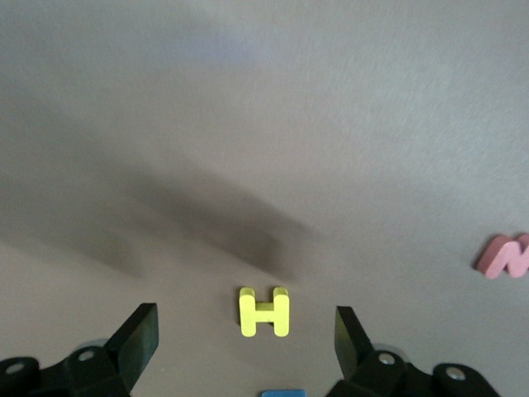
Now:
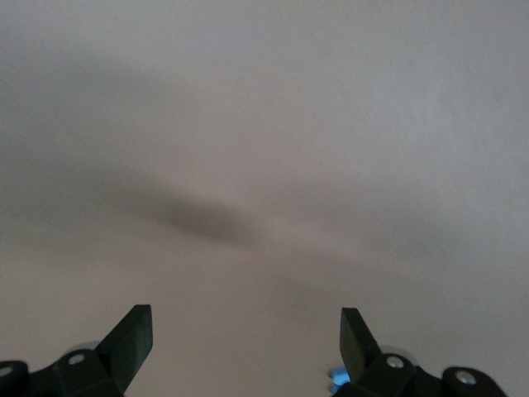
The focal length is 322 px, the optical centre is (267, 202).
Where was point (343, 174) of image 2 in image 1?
[326, 114]
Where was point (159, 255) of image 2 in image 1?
[30, 183]
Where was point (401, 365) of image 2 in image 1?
on the gripper
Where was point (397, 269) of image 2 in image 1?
[376, 274]
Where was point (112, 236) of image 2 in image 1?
out of view
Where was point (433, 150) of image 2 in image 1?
[472, 104]
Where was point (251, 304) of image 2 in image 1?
[161, 283]
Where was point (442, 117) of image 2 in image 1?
[500, 51]
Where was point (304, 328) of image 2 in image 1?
[232, 330]
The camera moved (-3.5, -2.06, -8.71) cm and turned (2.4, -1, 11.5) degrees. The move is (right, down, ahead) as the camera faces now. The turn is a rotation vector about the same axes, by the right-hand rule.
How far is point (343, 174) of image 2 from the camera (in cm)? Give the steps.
In image 1: (326, 114)
Lens distortion: small
Corrected for the turn = (326, 114) rotated by (-2.4, 1, -11.5) degrees = (314, 118)
Shift in y = 118 - 174 = -56 px
Pixels from centre = 118 - 202 = -84 px
Depth = (focal length · move down - pixels from centre · move ahead) / shift = (322 · (-2.06) - (-84) · (-8.71)) / (-56) = (-663.32 - 731.64) / (-56) = -1394.96 / (-56) = 24.9 cm
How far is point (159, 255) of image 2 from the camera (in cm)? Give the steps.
In image 1: (30, 183)
Lens distortion: small
Corrected for the turn = (30, 183) rotated by (-2.4, 1, -11.5) degrees = (40, 243)
Shift in x = 40 - 159 = -119 px
Pixels from centre = 40 - 267 = -227 px
Depth = (focal length · move right - pixels from centre · move ahead) / shift = (322 · (-3.5) - (-227) · (-8.71)) / (-119) = (-1127 - 1977.17) / (-119) = -3104.17 / (-119) = 26.1 cm
